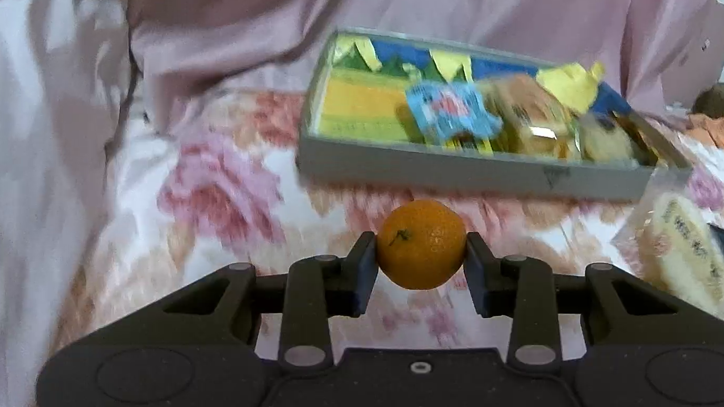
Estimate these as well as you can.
Q1. How about the small orange tangerine at (x=420, y=250), does it exceed 0.01 metres across? Answer yes or no.
A1. Yes.

Q2. Hey, which is nearer the camera, the small orange tangerine at (x=420, y=250) or the flowered sheet at (x=216, y=196)?
A2. The small orange tangerine.

Q3. The grey tray at (x=469, y=172) is how far from the camera?
A3. 0.268 metres.

Q4. Checking: how far is the flowered sheet at (x=216, y=196) from the grey tray at (x=469, y=172)?
A4. 0.183 metres.

